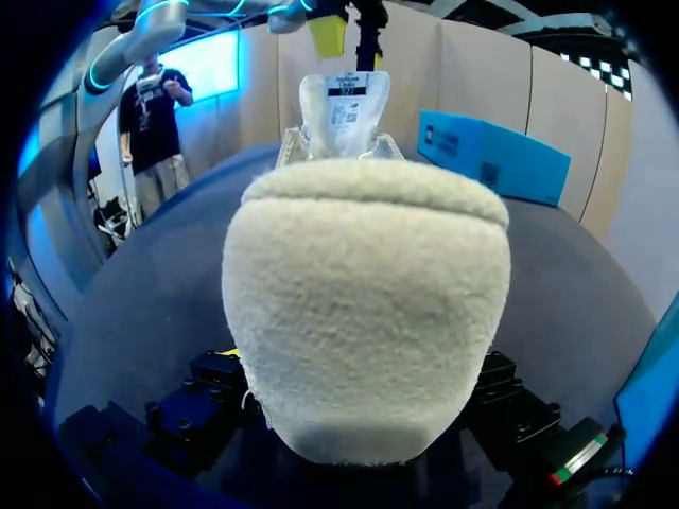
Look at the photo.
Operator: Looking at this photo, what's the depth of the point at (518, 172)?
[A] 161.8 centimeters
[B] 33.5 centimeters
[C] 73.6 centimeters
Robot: [B] 33.5 centimeters
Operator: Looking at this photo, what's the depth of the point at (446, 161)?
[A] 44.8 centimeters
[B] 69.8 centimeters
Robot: [A] 44.8 centimeters
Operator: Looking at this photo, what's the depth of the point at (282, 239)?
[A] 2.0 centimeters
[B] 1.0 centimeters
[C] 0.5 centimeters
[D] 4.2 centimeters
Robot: [D] 4.2 centimeters
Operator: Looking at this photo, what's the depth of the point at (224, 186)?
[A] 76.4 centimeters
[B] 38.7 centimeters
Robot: [B] 38.7 centimeters
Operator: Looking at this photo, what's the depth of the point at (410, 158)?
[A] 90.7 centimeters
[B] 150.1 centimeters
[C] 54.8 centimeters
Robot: [C] 54.8 centimeters
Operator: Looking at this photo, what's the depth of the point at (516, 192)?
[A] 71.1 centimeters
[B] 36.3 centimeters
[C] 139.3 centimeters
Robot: [B] 36.3 centimeters
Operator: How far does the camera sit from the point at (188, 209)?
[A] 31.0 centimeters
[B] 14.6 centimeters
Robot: [A] 31.0 centimeters
